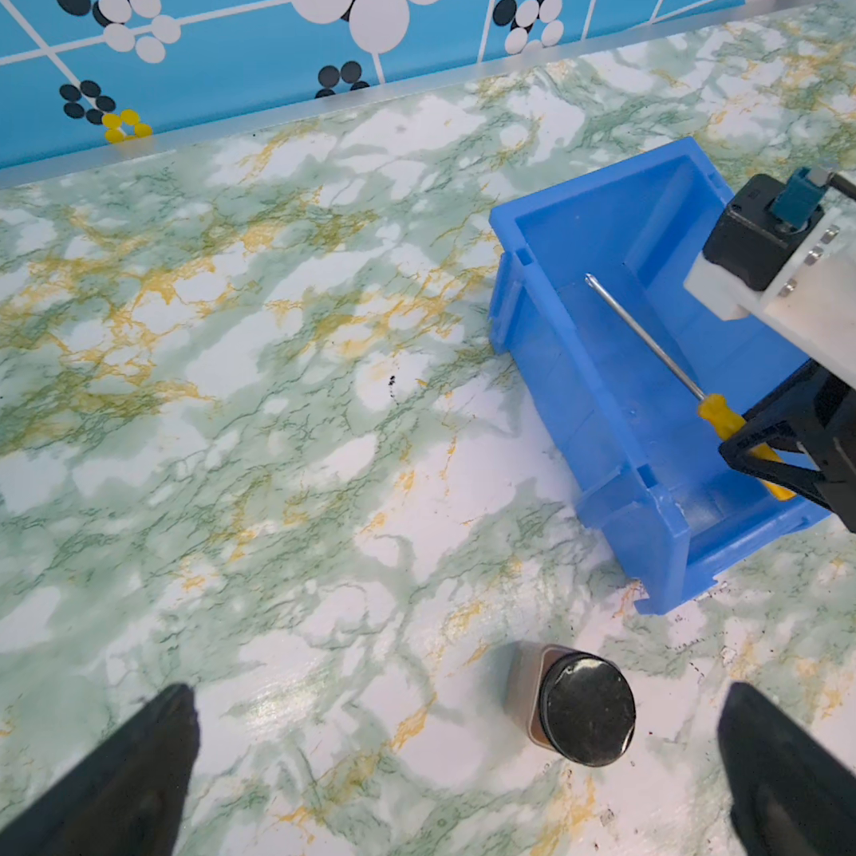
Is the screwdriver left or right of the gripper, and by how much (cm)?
14.8 centimeters right

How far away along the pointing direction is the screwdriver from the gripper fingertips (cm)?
19.8 centimeters

